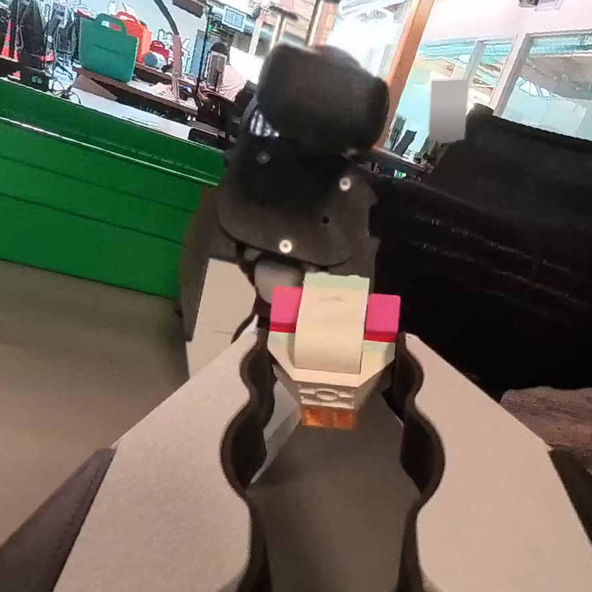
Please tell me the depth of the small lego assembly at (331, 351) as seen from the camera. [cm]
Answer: I'd estimate 12.6 centimeters.
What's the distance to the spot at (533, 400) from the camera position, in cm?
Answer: 274.0 centimeters or so.
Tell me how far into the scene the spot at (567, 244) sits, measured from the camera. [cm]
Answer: Its depth is about 35.8 centimeters.
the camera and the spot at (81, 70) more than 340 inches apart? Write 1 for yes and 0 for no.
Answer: 0
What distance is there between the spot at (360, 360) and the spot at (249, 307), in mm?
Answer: Roughly 145 millimeters in a straight line.
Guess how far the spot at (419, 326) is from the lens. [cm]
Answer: Depth: 39.5 centimeters.
